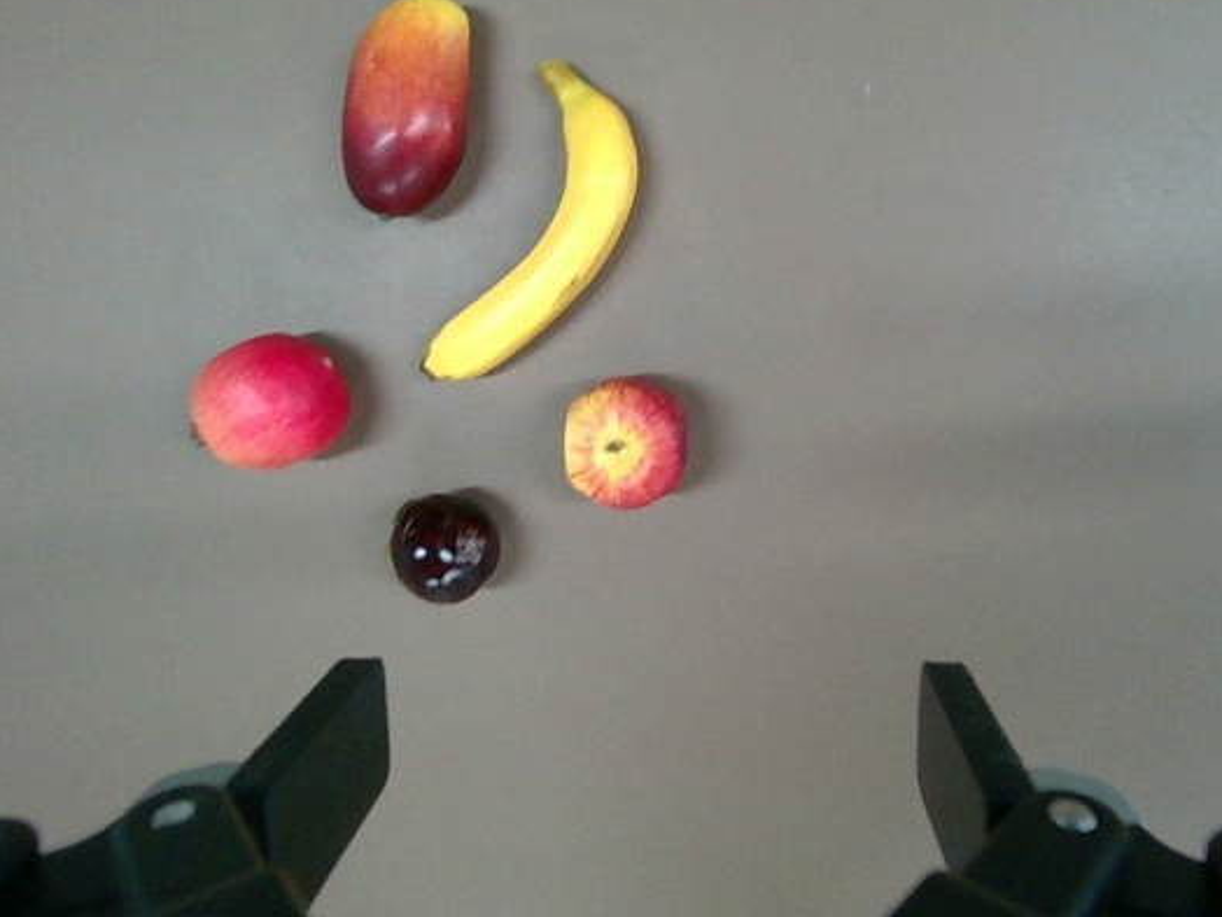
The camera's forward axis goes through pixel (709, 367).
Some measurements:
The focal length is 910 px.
Operator: so where's the apple relative to the camera? x, y, z please, in millimeters, axes x right, y up, z backward.
Robot: (-43, -39, -467)
Operator: Provide the 3D position vector of the banana in the camera's frame, axes x right, y up, z backward, in millimeters.
Robot: (-85, 68, -488)
